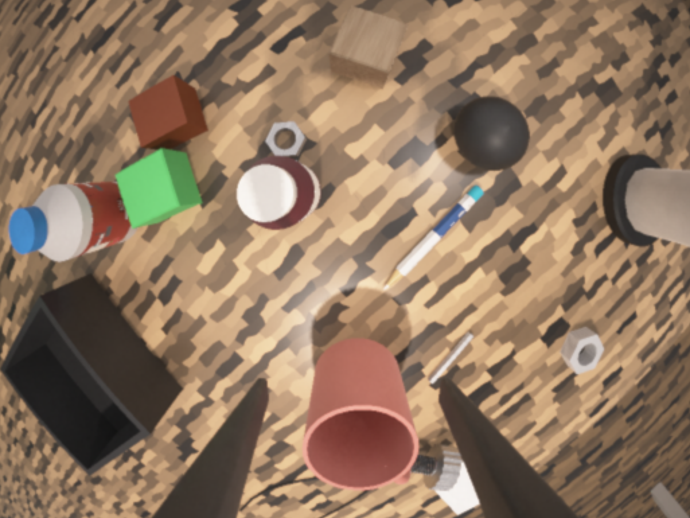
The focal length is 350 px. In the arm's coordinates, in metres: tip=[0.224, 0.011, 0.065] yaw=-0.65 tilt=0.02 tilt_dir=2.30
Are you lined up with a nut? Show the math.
Nut: at (279, 132)
Going straight down, the gripper lands at: (350, 282)
Error right in the picture ≈ -0.057 m
Error up in the picture ≈ 0.119 m
Picture right, in the arm's axes = (cos(yaw), sin(yaw)) = (cos(-0.65), sin(-0.65)) = (0.796, -0.605)
Picture up, in the arm's axes = (-sin(yaw), cos(yaw)) = (0.605, 0.796)
Move = error right × picture right + error up × picture up = -0.057 × (0.796, -0.605) + 0.119 × (0.605, 0.796) = (0.027, 0.129) m
Goal = tip + move = (0.224, 0.011) + (0.027, 0.129) = (0.251, 0.140) m
Distance to move = √(0.027² + 0.129²) = 0.132 m
Lined up (within 0.02 m)? 0.132 ≥ 0.02, so no
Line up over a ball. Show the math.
Ball: at (491, 133)
Going straight down, the gripper lands at: (350, 282)
Error right in the picture ≈ 0.089 m
Error up in the picture ≈ 0.118 m
Picture right, in the arm's axes = (cos(yaw), sin(yaw)) = (cos(-0.65), sin(-0.65)) = (0.796, -0.605)
Picture up, in the arm's axes = (-sin(yaw), cos(yaw)) = (0.605, 0.796)
Move = error right × picture right + error up × picture up = 0.089 × (0.796, -0.605) + 0.118 × (0.605, 0.796) = (0.142, 0.040) m
Goal = tip + move = (0.224, 0.011) + (0.142, 0.040) = (0.366, 0.051) m
Distance to move = √(0.142² + 0.040²) = 0.148 m
Lined up before moving (within 0.02 m)? 0.148 ≥ 0.02, so no
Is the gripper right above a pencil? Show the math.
Pencil: at (436, 234)
Going straight down, the gripper lands at: (350, 282)
Error right in the picture ≈ 0.066 m
Error up in the picture ≈ 0.042 m
Picture right, in the arm's axes = (cos(yaw), sin(yaw)) = (cos(-0.65), sin(-0.65)) = (0.796, -0.605)
Picture up, in the arm's axes = (-sin(yaw), cos(yaw)) = (0.605, 0.796)
Move = error right × picture right + error up × picture up = 0.066 × (0.796, -0.605) + 0.042 × (0.605, 0.796) = (0.078, -0.006) m
Goal = tip + move = (0.224, 0.011) + (0.078, -0.006) = (0.302, 0.005) m
Distance to move = √(0.078² + (-0.006)²) = 0.078 m
Lined up (within 0.02 m)? 0.078 ≥ 0.02, so no
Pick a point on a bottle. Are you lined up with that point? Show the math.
Bottle: at (277, 193)
Going straight down, the gripper lands at: (350, 282)
Error right in the picture ≈ -0.040 m
Error up in the picture ≈ 0.073 m
Picture right, in the arm's axes = (cos(yaw), sin(yaw)) = (cos(-0.65), sin(-0.65)) = (0.796, -0.605)
Picture up, in the arm's axes = (-sin(yaw), cos(yaw)) = (0.605, 0.796)
Move = error right × picture right + error up × picture up = -0.040 × (0.796, -0.605) + 0.073 × (0.605, 0.796) = (0.012, 0.082) m
Goal = tip + move = (0.224, 0.011) + (0.012, 0.082) = (0.236, 0.093) m
Distance to move = √(0.012² + 0.082²) = 0.083 m
Lined up (within 0.02 m)? 0.083 ≥ 0.02, so no
